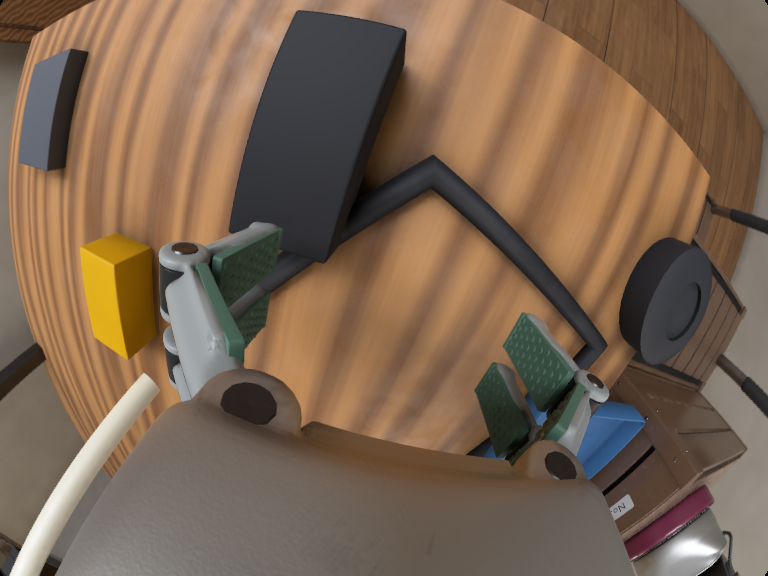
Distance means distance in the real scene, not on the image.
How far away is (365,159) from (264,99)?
66 mm

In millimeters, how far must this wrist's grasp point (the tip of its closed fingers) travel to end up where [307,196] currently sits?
72

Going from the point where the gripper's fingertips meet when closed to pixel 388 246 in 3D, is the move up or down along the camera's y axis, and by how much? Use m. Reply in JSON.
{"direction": "up", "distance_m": 0.043}

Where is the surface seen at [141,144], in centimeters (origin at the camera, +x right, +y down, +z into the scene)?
(-20.8, -12.3, 16.2)

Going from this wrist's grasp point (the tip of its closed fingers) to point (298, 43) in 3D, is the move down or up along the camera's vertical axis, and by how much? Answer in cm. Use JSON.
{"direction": "up", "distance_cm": 13.6}

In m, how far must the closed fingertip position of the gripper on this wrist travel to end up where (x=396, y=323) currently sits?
0.088

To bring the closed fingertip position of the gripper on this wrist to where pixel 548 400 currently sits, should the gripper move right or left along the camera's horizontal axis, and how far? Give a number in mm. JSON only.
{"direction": "right", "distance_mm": 56}

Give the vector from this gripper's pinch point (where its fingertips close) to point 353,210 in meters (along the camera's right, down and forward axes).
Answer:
(-0.022, -0.062, 0.043)

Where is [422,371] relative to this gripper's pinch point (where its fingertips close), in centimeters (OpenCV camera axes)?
(2.9, 5.5, 10.4)

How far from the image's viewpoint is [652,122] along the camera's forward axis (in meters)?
0.137

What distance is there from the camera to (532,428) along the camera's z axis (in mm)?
94

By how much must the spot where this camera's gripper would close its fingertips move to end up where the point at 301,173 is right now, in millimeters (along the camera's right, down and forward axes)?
(-43, -70, 1)

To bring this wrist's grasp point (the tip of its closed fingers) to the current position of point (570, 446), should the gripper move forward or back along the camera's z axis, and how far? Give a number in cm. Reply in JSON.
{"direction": "back", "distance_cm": 7.6}

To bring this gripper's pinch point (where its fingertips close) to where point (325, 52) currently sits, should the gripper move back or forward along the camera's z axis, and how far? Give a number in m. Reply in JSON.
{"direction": "back", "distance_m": 0.024}

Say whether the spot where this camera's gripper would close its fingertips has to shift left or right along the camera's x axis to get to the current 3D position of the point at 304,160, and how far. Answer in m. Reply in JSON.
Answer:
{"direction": "left", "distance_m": 0.042}

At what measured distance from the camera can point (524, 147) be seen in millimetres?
161

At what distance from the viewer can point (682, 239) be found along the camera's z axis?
0.563 ft

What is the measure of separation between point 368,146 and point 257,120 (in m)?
0.061

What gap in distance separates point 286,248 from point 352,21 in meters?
0.124

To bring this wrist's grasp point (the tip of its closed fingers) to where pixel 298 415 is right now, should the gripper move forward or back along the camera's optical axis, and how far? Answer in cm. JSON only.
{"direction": "back", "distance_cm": 9.1}
